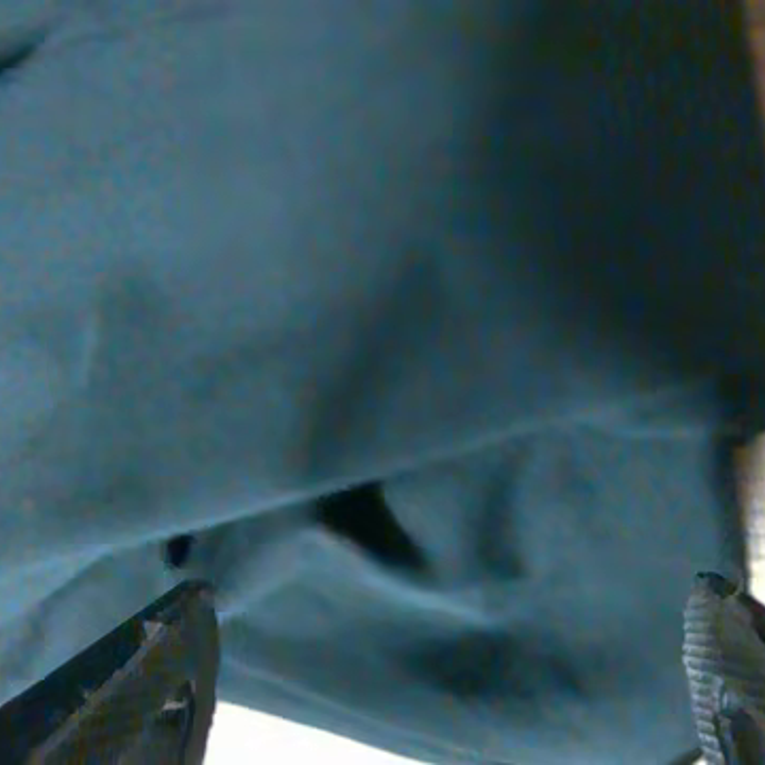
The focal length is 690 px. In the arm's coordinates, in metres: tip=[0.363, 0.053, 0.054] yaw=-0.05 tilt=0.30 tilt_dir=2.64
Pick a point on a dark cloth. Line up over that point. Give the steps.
Dark cloth: at (409, 426)
Going straight down, the gripper lands at: (520, 464)
Offset right in the picture ≈ -0.024 m
Offset up in the picture ≈ 0.007 m
Picture right, in the arm's axes = (cos(yaw), sin(yaw)) = (cos(-0.05), sin(-0.05)) = (0.999, -0.050)
Picture up, in the arm's axes = (-sin(yaw), cos(yaw)) = (0.050, 0.999)
Move = offset right · picture right + offset up · picture up = -0.024 · (0.999, -0.050) + 0.007 · (0.050, 0.999) = (-0.024, 0.008) m
Target = tip + move = (0.363, 0.053) + (-0.024, 0.008) = (0.339, 0.061) m
Length of the move = √((-0.024)² + 0.008²) = 0.025 m
Already lined up (within 0.02 m)? 0.025 ≥ 0.02, so no
